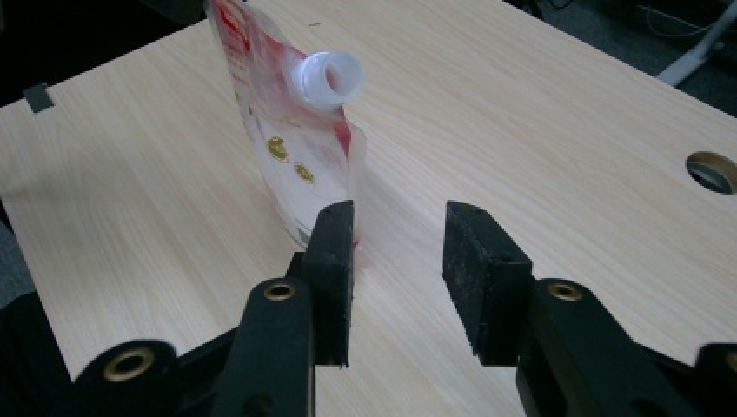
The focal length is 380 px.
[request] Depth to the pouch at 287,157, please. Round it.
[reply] ~21 centimeters
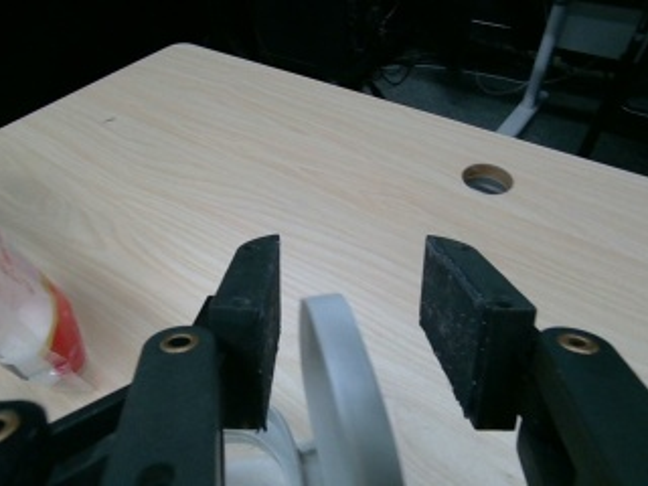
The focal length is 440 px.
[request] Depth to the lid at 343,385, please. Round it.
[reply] ~11 centimeters
